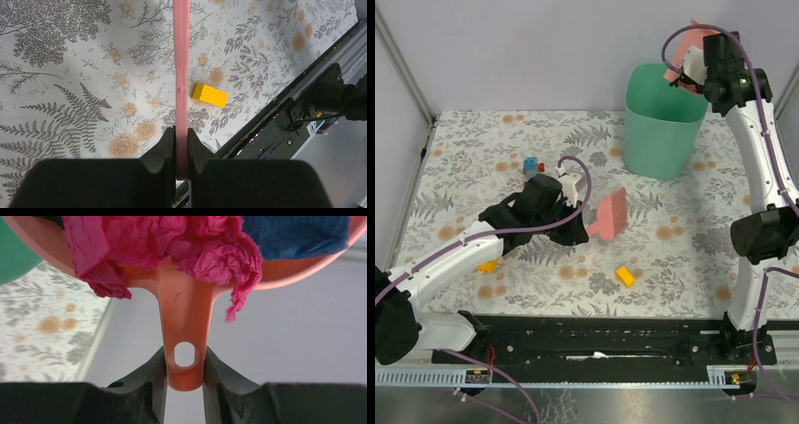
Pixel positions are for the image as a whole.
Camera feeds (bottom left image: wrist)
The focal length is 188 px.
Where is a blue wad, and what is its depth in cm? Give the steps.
Position in the image: (298, 229)
Opposite edges: (252, 238), (348, 238)
Size in the image = 348 - 252 = 96 px
Actual size ~ 3.6 cm
Depth = focal length * actual size / size in the image = 188 * 3.6 / 96 = 7.1 cm
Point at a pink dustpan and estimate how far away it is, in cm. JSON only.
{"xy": [182, 302], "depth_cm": 9.0}
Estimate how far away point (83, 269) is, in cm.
7.1
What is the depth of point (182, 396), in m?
0.442
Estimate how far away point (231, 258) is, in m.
0.074
